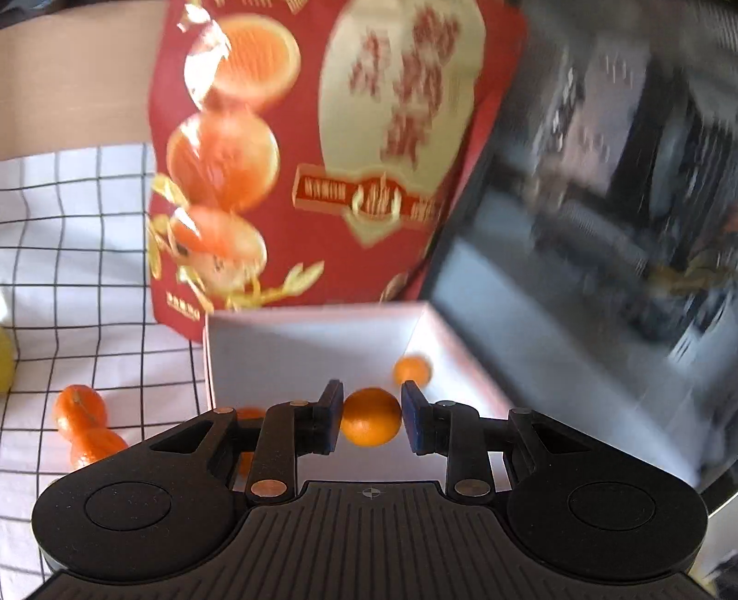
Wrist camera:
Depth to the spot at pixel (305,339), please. Approximately 10.9 inches.
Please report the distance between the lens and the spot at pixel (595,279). Its depth is about 9.5 inches.
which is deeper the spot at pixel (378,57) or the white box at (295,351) I think the white box at (295,351).
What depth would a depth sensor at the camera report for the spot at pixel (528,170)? Its depth is about 11.6 inches.
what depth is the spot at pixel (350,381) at Depth: 12.1 inches.
